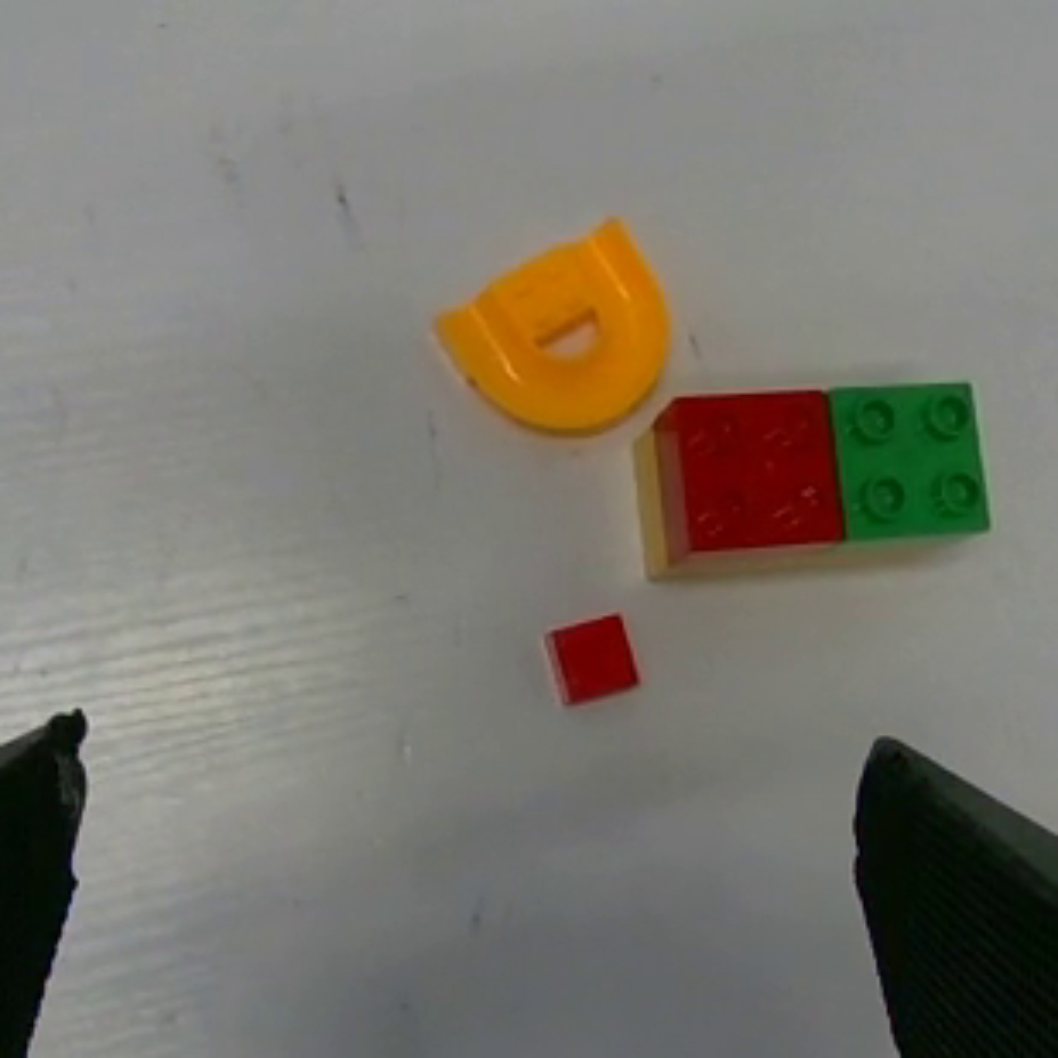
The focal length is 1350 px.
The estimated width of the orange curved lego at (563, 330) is 1.9 in.
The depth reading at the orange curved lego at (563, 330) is 11.9 in.
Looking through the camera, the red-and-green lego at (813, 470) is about 10.6 in away.
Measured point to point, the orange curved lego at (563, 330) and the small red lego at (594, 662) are 3.0 in apart.
